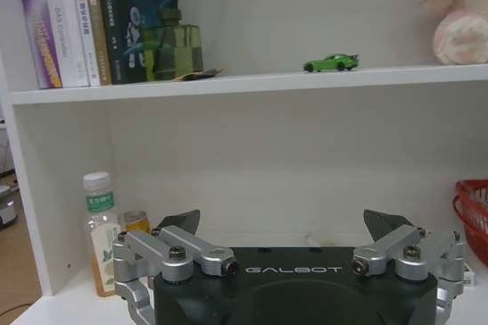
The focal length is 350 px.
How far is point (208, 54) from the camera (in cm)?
71.2
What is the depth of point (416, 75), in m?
0.441
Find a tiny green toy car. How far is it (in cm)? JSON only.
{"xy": [332, 62], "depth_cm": 50.7}
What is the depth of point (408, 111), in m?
0.680
